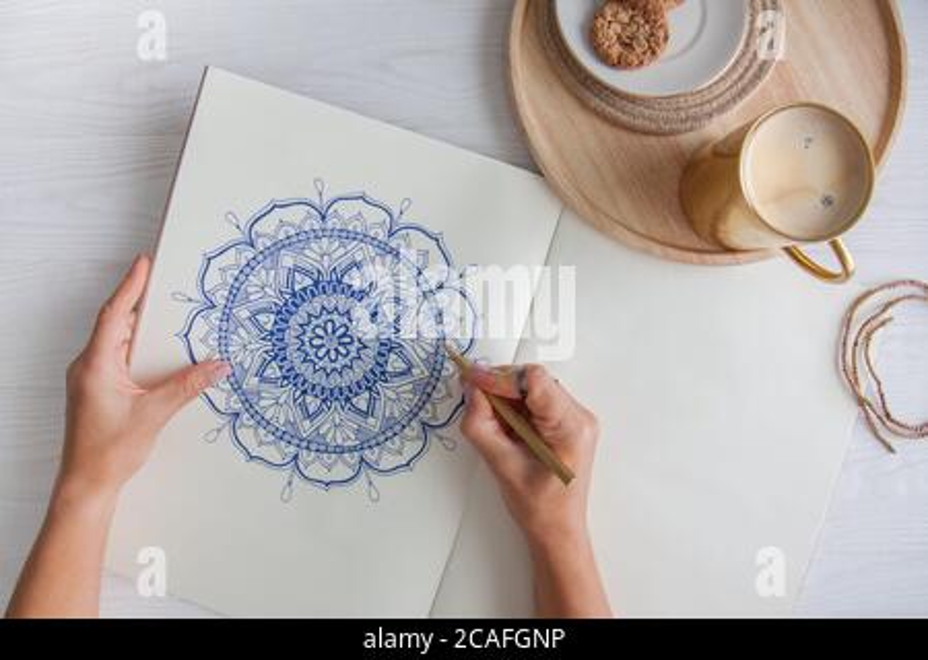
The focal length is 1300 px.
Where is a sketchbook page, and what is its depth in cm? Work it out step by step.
Position in the image: (318, 357)
Endpoints: (273, 613), (355, 118)
Size in the image = √((355 - 273)² + (613 - 118)²) = 502 px
Actual size ≈ 27.5 cm
Depth = focal length × actual size / size in the image = 1300 × 27.5 / 502 = 71.2 cm
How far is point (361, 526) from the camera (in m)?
0.713
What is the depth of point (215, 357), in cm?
71.2
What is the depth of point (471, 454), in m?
0.720
